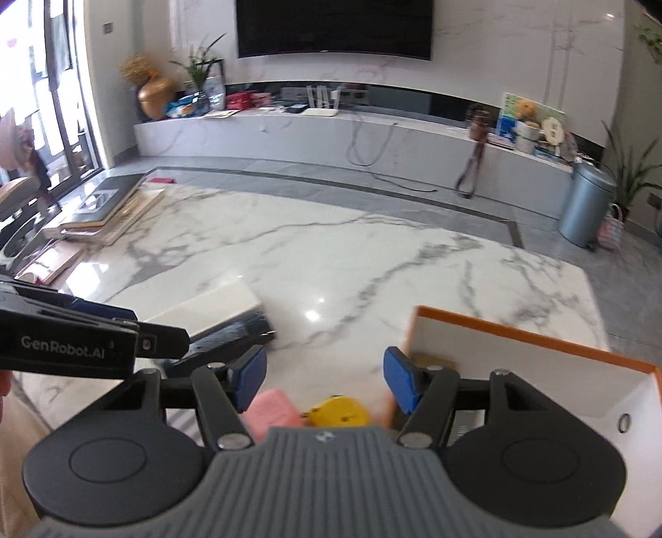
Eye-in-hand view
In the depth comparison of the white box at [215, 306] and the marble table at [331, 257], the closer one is the white box.
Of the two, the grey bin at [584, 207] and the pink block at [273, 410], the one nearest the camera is the pink block.
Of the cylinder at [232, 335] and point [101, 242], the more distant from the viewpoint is point [101, 242].
